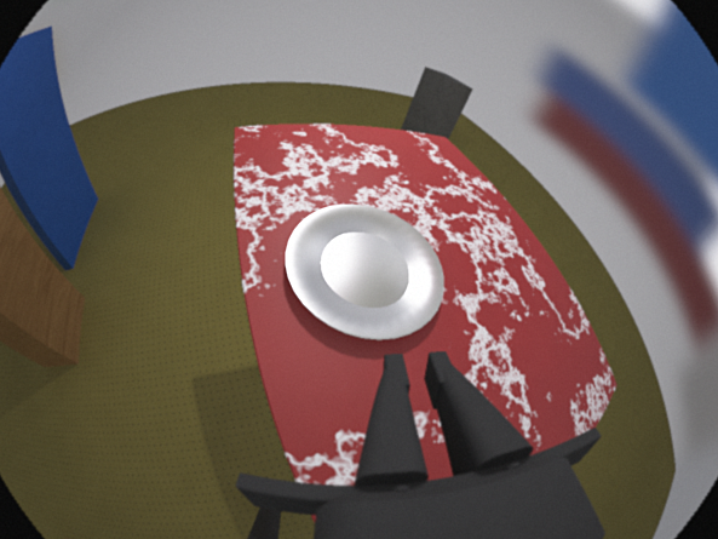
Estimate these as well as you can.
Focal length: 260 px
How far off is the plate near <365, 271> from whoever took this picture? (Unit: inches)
Roughly 13.6 in.
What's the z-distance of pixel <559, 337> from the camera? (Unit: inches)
14.7 in from the camera.
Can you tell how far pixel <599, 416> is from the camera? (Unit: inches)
About 11.3 in from the camera.
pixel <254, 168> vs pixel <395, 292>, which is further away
Looks like pixel <254, 168>.
